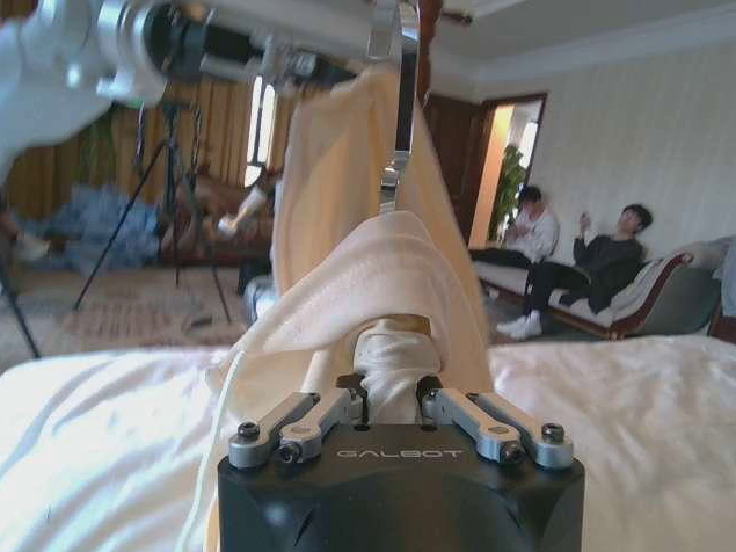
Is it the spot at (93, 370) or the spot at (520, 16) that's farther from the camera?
The spot at (520, 16).
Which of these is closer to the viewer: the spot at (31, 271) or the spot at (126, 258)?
The spot at (31, 271).
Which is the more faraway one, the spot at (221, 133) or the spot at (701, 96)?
The spot at (221, 133).
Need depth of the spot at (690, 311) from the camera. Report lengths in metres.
2.94 m.
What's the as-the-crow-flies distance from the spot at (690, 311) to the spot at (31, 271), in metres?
4.33 m.
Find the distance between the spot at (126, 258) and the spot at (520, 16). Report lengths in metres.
3.71 m.
